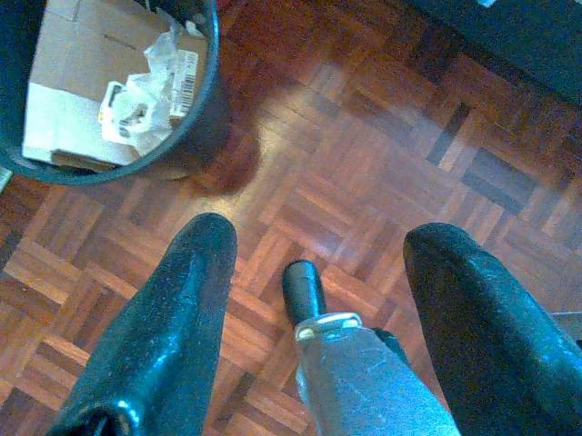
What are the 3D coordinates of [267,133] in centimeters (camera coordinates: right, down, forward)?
(-4.2, -15.2, 67.3)

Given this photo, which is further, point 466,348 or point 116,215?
point 116,215

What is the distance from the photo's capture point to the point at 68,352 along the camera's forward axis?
2.193 feet

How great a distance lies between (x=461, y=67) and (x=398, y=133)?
0.166 m

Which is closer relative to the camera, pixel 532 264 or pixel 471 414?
pixel 471 414

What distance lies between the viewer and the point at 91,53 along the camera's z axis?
0.485m

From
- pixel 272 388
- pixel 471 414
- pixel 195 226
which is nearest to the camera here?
pixel 471 414

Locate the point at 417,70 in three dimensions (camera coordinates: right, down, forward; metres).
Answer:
(0.232, -0.267, 0.670)

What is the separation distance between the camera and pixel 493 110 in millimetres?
674

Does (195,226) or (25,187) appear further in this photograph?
(25,187)

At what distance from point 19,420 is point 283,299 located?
0.519 m

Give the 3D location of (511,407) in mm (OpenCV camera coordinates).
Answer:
(36, 31, 59)

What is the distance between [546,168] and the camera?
0.676 meters

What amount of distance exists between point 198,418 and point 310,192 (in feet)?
2.010

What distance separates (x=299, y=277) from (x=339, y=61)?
39.7cm

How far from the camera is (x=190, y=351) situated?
0.061m

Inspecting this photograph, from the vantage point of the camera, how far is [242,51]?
67.0 cm

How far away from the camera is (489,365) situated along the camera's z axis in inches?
2.48

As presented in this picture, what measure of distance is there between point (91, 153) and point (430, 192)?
555mm

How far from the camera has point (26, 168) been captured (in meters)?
0.420

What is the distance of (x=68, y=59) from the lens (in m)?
0.476

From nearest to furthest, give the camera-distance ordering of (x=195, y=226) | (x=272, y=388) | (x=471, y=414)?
(x=471, y=414) → (x=195, y=226) → (x=272, y=388)

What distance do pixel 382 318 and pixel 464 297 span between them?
63.6cm
